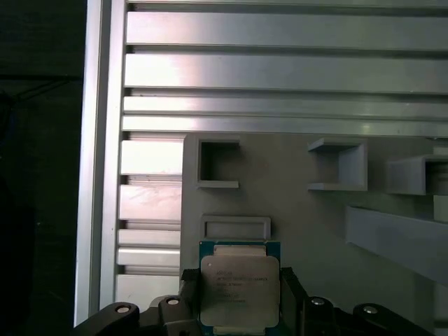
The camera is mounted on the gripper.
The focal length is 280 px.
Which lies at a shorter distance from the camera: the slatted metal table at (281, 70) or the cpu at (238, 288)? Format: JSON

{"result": "cpu"}

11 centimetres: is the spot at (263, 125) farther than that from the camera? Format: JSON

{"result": true}

